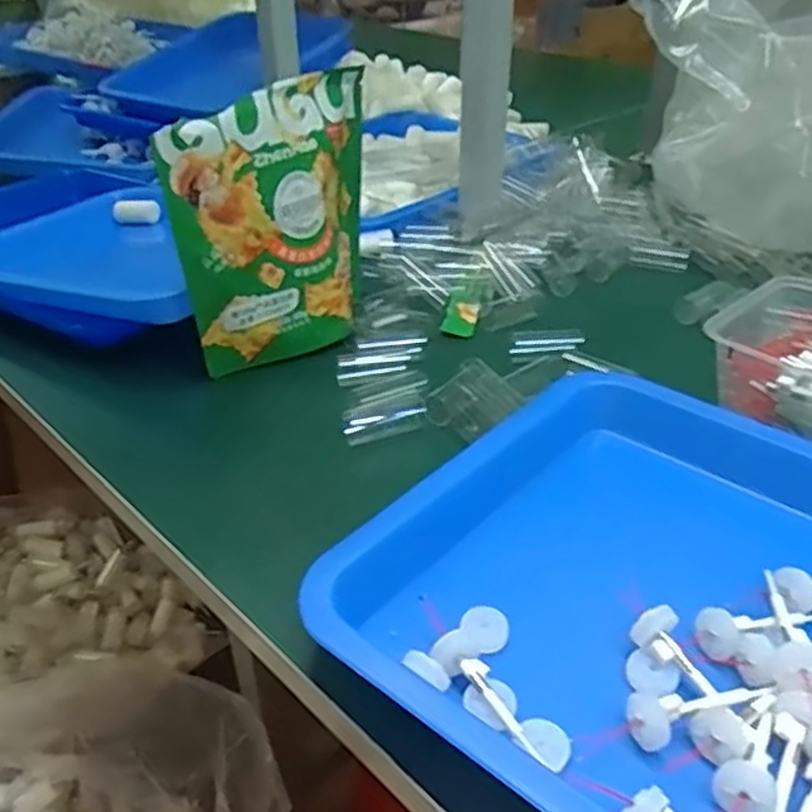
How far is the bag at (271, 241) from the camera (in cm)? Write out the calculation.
Opposite edges: (257, 90), (257, 366)
Actual size ≈ 18.5 cm
Apparent size = 366 - 90 = 276 px
Focal length ≈ 790 px
Distance from the camera = focal length * actual size / apparent size = 790 * 18.5 / 276 = 53.0 cm
